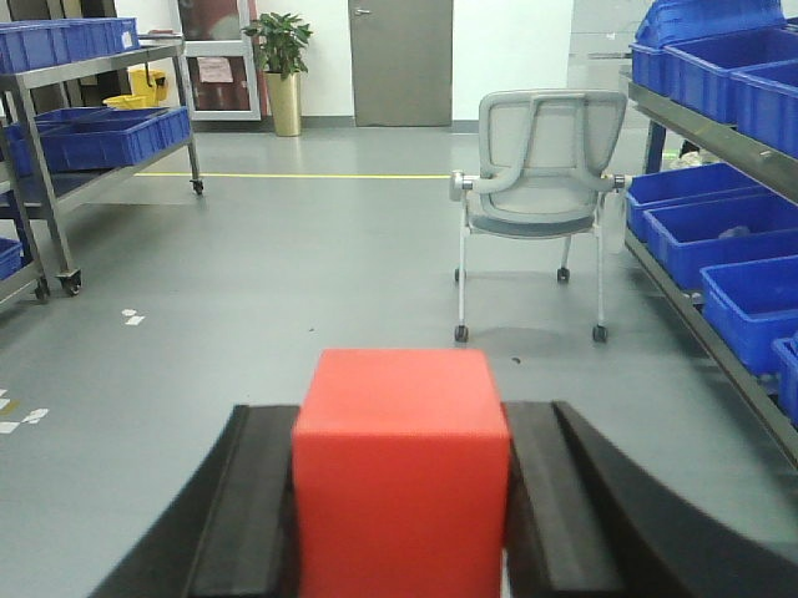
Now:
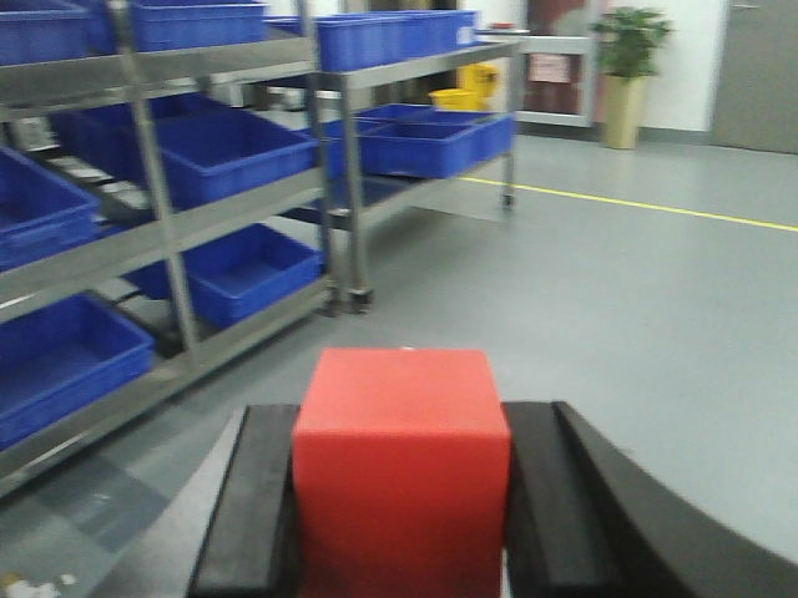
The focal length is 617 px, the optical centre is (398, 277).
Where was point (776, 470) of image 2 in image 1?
[624, 395]
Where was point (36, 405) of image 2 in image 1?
out of view
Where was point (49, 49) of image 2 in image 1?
out of view
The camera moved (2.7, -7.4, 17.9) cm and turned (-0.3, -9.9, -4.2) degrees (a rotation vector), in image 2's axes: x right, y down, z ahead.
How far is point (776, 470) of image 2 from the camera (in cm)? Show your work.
In image 1: (624, 395)
Lens distortion: small
Corrected for the turn = (624, 395) rotated by (0.3, 9.9, 4.2) degrees = (744, 423)
Disparity in y = 423 - 470 = -47 px
Pixels from centre = 423 - 277 = 146 px
Depth = (focal length · move down - pixels from centre · move ahead) / disparity = (617 · (-7.4) - 146 · 17.9) / (-47) = (-4565.8 - 2613.4) / (-47) = -7179.2 / (-47) = 152.7 cm
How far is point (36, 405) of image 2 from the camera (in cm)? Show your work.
In image 1: out of view, so can't triangulate
Depth by eye ≈ 144.5 cm
